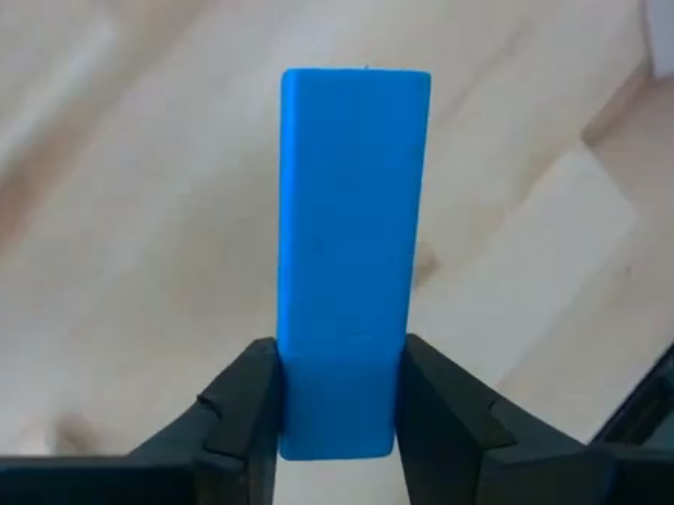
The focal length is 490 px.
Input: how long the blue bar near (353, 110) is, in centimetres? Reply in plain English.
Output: My estimate is 7 cm.
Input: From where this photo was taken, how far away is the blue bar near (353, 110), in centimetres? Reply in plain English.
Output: Depth: 8 cm.
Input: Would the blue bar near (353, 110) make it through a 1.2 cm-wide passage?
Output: nope
